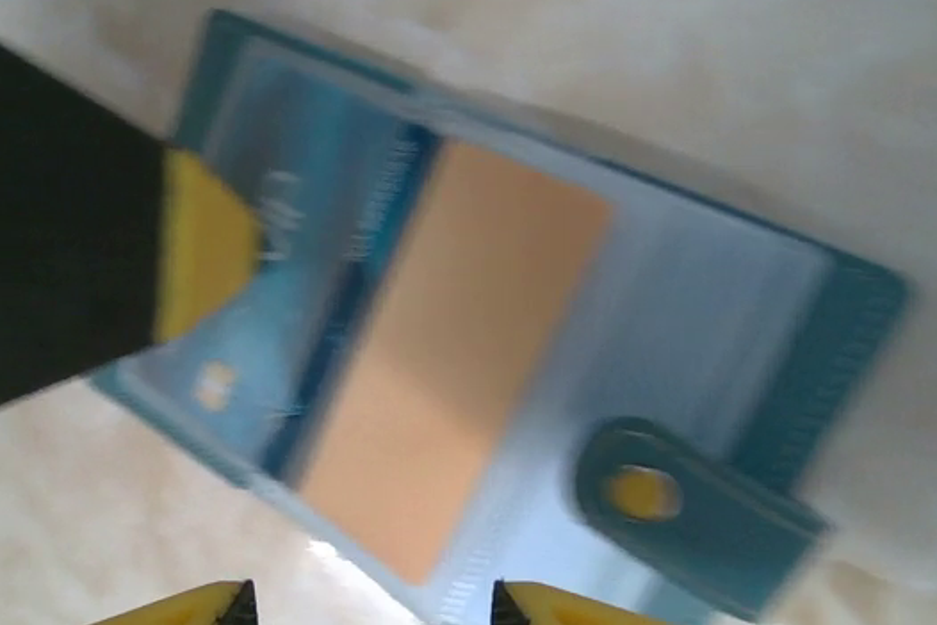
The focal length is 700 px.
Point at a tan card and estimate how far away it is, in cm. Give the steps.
Location: (449, 355)
Edges: (365, 549), (532, 169)
Apparent size = √((532 - 365)² + (549 - 169)²) = 415 px
Physical size ≈ 8.7 cm
Depth = focal length · physical size / apparent size = 700 · 8.7 / 415 = 14.7 cm
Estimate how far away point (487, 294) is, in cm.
13.8
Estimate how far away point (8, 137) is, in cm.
10.1
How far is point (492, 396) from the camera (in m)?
0.138
